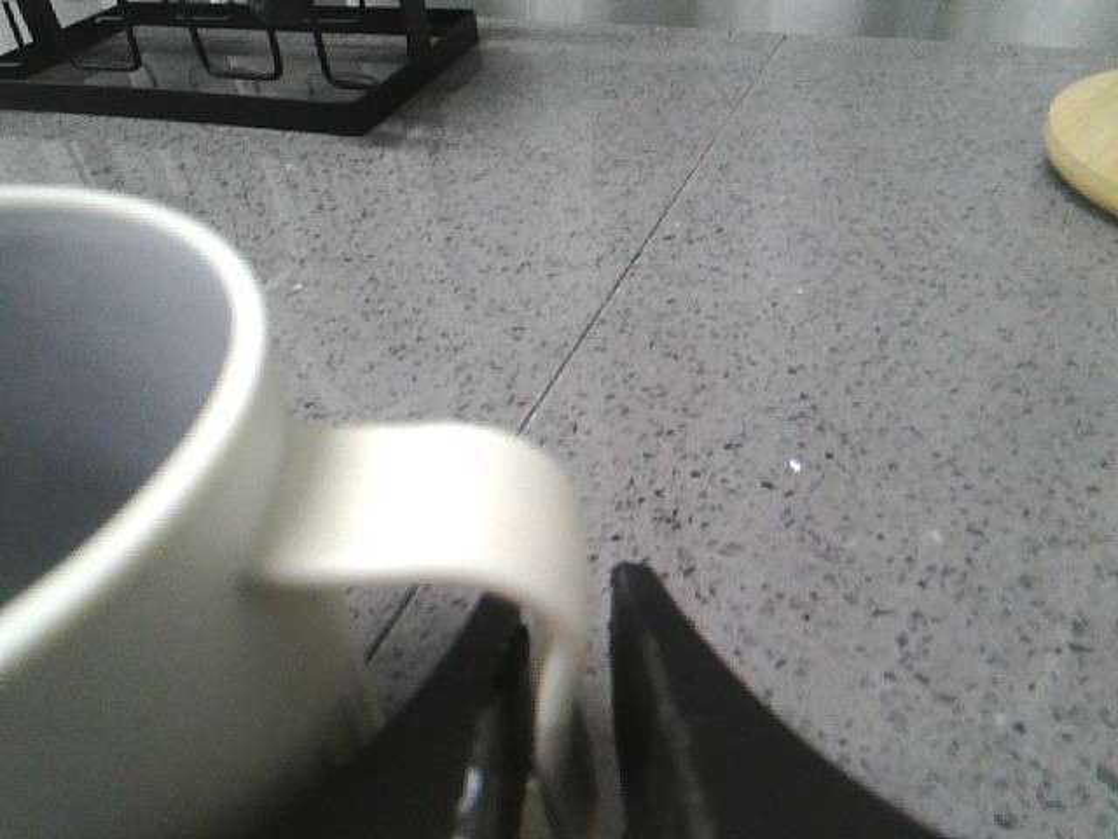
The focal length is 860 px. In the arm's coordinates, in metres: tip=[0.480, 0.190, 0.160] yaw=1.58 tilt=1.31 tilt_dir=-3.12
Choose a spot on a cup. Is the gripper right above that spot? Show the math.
Cup: at (187, 532)
Where the gripper would land: (590, 772)
Gap right in the picture ≈ -0.021 m
Gap up in the picture ≈ -0.036 m (measured in the arm's xy plane; from this camera angle, the point appears above the landing spot)
Picture right, in the arm's axes = (cos(yaw), sin(yaw)) = (cos(1.58), sin(1.58)) = (-0.009, 1.000)
Picture up, in the arm's axes = (-sin(yaw), cos(yaw)) = (-1.000, -0.009)
Move = gap right × picture right + gap up × picture up = -0.021 × (-0.009, 1.000) + (-0.036) × (-1.000, -0.009) = (0.036, -0.021) m
Target = tip + move = (0.480, 0.190) + (0.036, -0.021) = (0.516, 0.169) m
Length of the move = √(0.036² + (-0.021)²) = 0.042 m
Lined up (within 0.02 m)? 0.042 ≥ 0.02, so no
